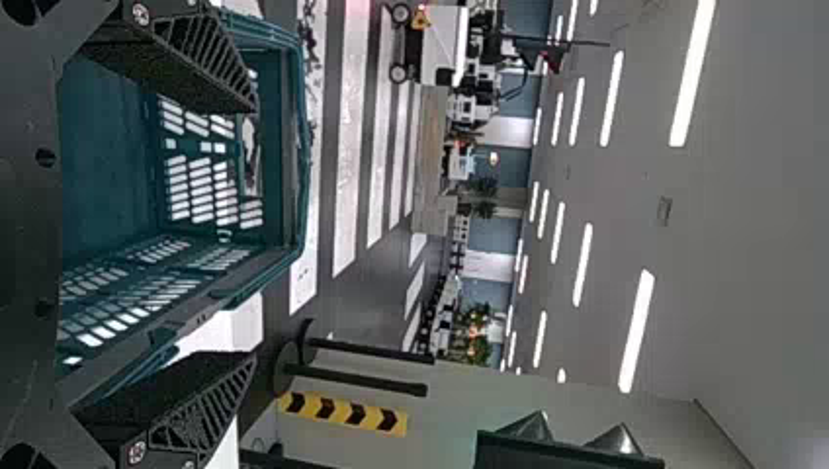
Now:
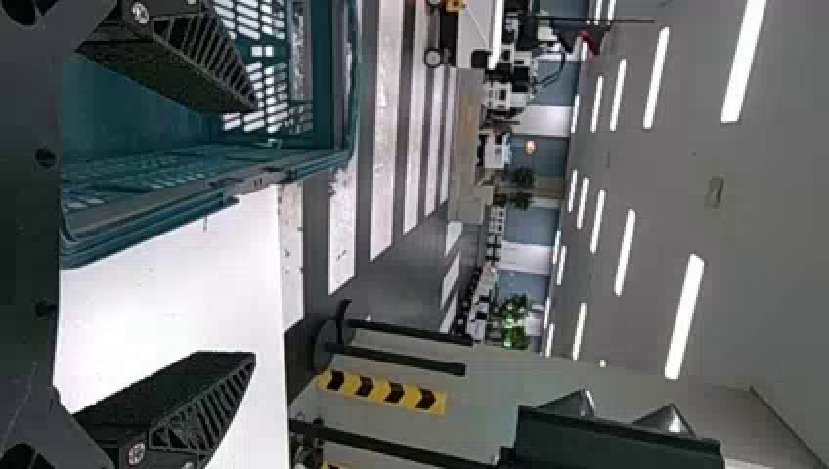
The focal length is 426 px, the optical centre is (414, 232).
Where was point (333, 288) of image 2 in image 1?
[294, 307]
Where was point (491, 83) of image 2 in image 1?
[456, 95]
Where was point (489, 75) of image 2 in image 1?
[454, 89]
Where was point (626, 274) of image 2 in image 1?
[584, 286]
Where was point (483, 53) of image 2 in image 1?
[447, 71]
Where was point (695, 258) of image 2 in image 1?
[646, 273]
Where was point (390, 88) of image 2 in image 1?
[354, 105]
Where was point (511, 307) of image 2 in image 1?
[474, 316]
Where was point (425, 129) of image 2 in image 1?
[389, 143]
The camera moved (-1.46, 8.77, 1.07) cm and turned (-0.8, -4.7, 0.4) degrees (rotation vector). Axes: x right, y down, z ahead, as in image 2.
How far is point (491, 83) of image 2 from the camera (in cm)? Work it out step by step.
In image 1: (456, 95)
Lens distortion: small
Corrected for the turn = (456, 95) rotated by (0.8, 4.7, -0.4) degrees = (491, 86)
Shift in y = 86 - 83 = 3 px, too small to triangulate
Depth by eye: about 848.7 cm
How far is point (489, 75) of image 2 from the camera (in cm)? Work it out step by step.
In image 1: (454, 89)
Lens distortion: small
Corrected for the turn = (454, 89) rotated by (0.8, 4.7, -0.4) degrees = (489, 80)
Shift in y = 80 - 75 = 5 px, too small to triangulate
Depth by eye: about 853.5 cm
